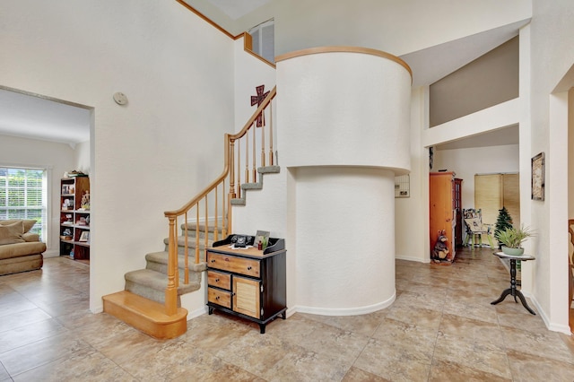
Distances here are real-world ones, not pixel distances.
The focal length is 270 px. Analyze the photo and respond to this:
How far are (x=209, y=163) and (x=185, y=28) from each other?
2156mm

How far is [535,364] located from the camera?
2148 mm

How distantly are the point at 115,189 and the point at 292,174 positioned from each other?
87.3 inches

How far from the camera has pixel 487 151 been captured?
23.7 feet

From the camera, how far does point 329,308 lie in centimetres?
311

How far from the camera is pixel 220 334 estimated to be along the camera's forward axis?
268cm

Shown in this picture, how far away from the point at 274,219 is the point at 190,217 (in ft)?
6.22

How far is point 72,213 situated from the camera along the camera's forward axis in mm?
6523

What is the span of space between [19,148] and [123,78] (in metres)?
4.58

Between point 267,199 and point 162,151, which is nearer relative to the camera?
point 267,199

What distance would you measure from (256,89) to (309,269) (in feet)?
11.4

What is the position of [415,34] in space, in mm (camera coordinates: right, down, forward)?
(1981, -2408, 4191)

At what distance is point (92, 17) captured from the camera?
10.6ft

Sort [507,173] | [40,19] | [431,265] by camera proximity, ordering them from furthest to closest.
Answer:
1. [507,173]
2. [431,265]
3. [40,19]

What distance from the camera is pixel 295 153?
300cm

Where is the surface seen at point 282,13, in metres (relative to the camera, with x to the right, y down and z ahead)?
(-0.08, -3.72, 5.71)

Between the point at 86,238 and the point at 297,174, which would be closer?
the point at 297,174

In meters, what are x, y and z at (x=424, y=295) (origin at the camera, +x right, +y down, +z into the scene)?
(1.86, 1.41, 3.68)

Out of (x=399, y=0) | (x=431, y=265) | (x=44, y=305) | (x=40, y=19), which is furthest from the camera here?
(x=431, y=265)

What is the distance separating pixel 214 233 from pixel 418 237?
4.24 meters

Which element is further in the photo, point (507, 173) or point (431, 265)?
point (507, 173)

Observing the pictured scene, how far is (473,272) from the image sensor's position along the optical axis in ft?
15.7

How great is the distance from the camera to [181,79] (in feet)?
13.9
